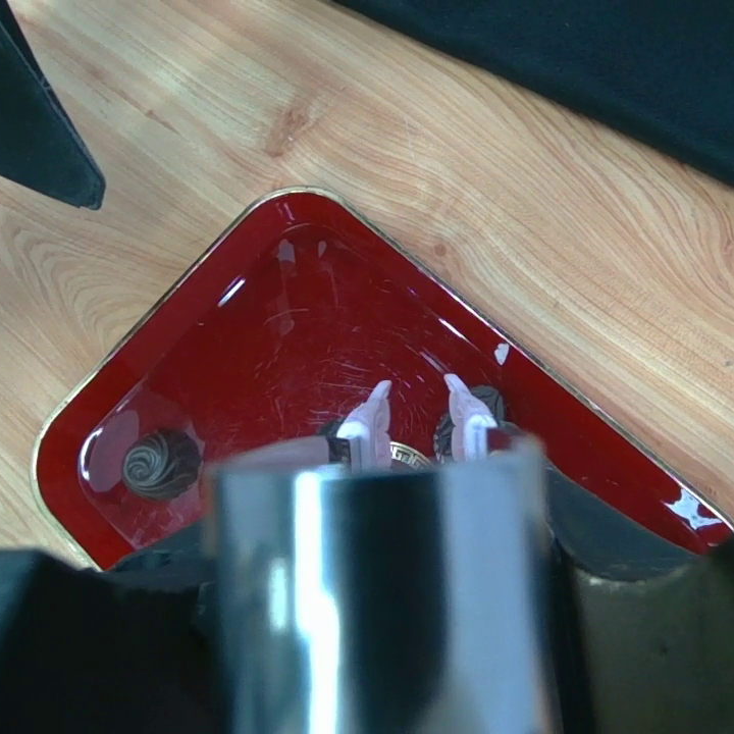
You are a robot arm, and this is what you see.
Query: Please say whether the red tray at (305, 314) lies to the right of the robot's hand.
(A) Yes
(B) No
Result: B
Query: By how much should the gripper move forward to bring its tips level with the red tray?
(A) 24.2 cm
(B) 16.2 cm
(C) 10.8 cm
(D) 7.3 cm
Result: C
